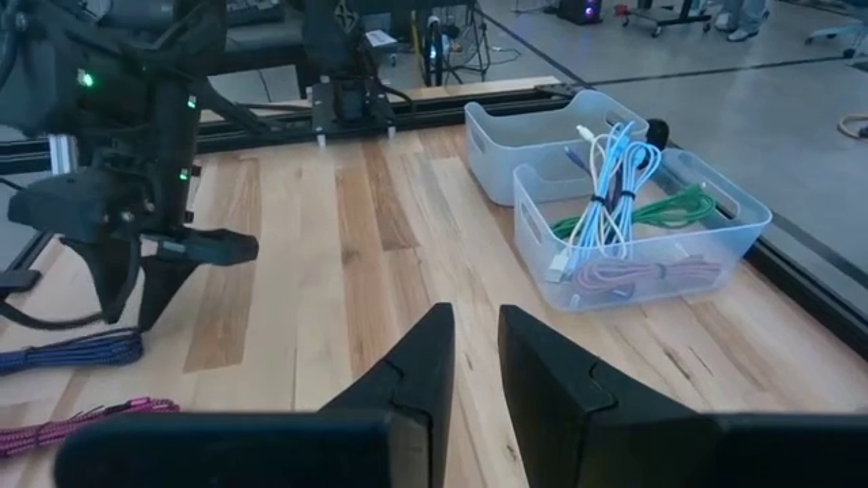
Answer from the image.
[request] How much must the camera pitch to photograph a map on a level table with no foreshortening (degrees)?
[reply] roughly 51 deg
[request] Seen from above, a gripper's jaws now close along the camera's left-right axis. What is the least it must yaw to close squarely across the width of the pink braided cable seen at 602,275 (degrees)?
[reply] roughly 84 deg
